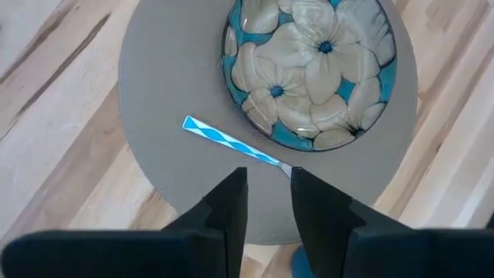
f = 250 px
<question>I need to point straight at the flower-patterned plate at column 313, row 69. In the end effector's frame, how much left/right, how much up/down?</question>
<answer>The gripper should go 2.8 inches right and 1.1 inches up.</answer>
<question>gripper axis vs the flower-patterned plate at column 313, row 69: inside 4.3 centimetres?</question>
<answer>No</answer>
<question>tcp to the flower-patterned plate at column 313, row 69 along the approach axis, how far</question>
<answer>I'd say 8.6 inches.</answer>
